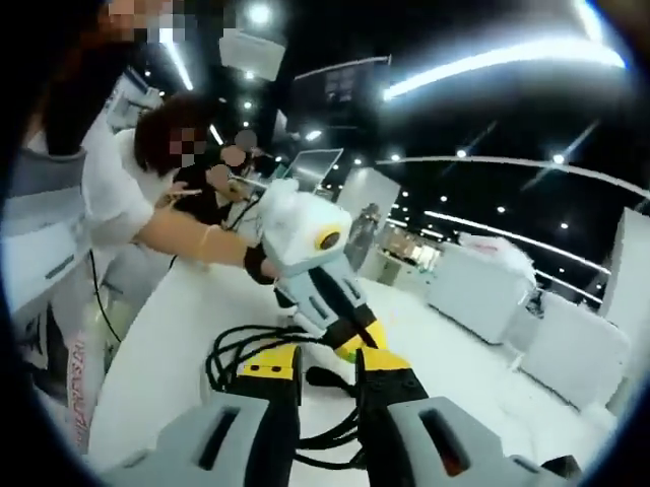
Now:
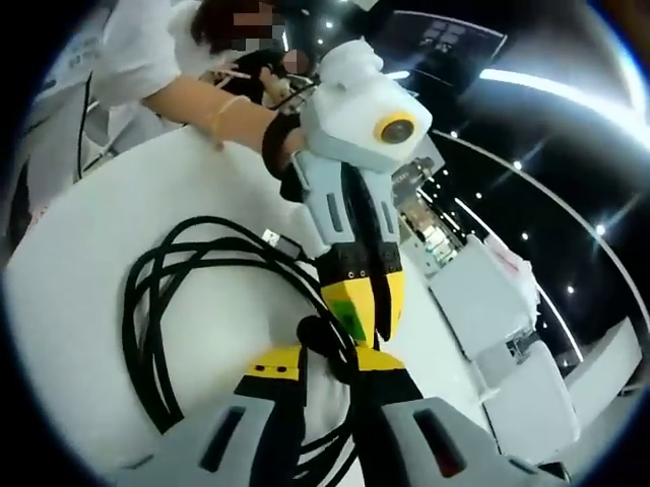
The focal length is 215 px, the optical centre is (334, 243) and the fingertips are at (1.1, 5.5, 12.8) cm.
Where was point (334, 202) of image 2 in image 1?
[315, 300]
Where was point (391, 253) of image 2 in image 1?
[363, 313]
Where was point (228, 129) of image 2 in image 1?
[211, 256]
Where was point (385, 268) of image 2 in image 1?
[363, 325]
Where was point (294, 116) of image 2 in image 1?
[259, 248]
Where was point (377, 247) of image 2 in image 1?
[353, 314]
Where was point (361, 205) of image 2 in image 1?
[331, 290]
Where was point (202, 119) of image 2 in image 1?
[188, 251]
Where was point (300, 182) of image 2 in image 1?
[288, 299]
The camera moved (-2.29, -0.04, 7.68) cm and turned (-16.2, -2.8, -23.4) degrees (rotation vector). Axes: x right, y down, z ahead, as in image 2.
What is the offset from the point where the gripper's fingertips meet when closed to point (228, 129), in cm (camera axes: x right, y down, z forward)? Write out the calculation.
In image 1: (211, 256)
Lens distortion: too large to triangulate
Depth by eye ≈ 18.4 cm
Right of the camera ≈ -11.3 cm
Down from the camera ≈ -12.2 cm
From the fingertips = (right, down, depth) − fingertips = (-11.3, -12.2, 18.4) − (1.1, 5.5, 12.8) = (-12.4, -17.7, 5.6) cm
Would closing now pinch that exact spot? no
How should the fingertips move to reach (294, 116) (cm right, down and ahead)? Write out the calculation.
In image 1: (259, 248)
Lens distortion: too large to triangulate
Depth by eye ≈ 14.8 cm
Right of the camera ≈ -3.2 cm
Down from the camera ≈ -10.2 cm
From the fingertips = (right, down, depth) − fingertips = (-3.2, -10.2, 14.8) − (1.1, 5.5, 12.8) = (-4.3, -15.7, 2.0) cm
Would closing now pinch that exact spot? no
